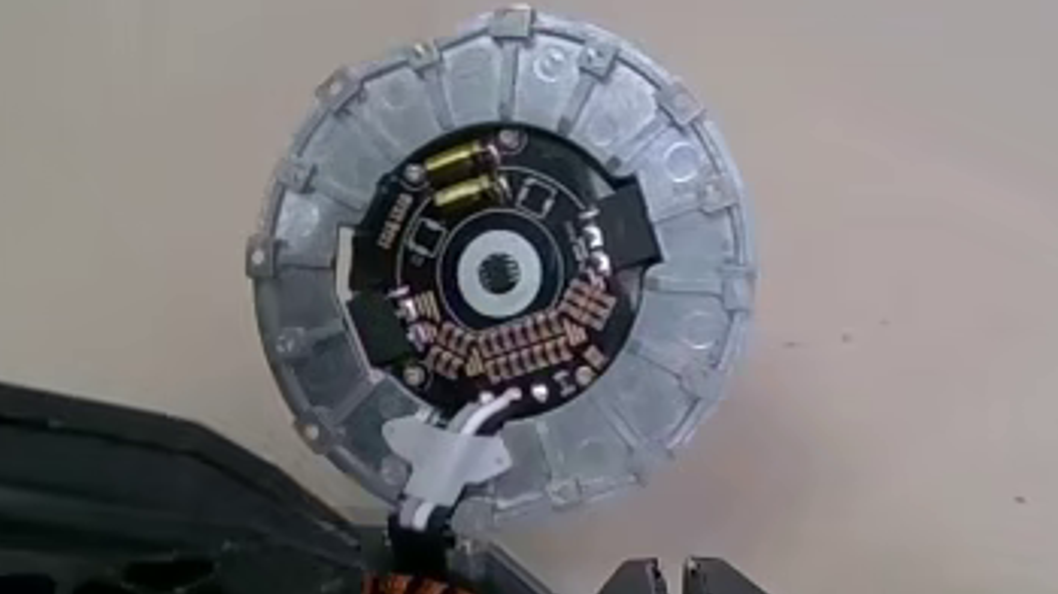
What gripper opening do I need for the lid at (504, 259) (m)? 0.091 m.
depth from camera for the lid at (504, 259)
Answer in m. 0.212 m.
